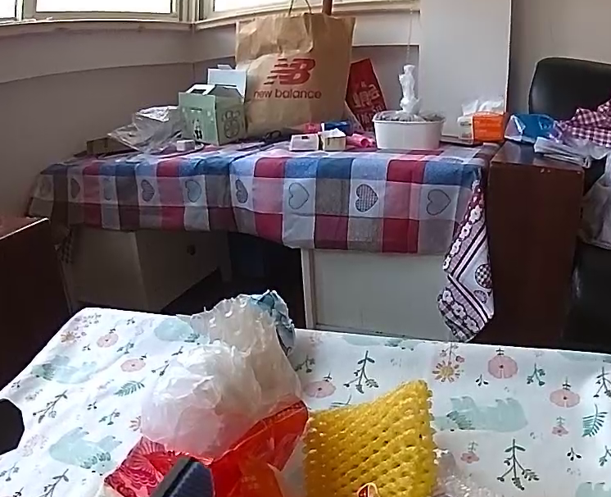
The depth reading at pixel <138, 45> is 1.71 m.
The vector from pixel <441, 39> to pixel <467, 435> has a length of 1.40 m.
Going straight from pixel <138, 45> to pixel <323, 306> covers 1.23 m.
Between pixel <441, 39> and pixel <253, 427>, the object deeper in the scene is pixel <441, 39>.
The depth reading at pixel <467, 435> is 0.30 m.
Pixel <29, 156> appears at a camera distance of 1.41 m.
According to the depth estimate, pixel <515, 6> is 1.38 m from the camera.
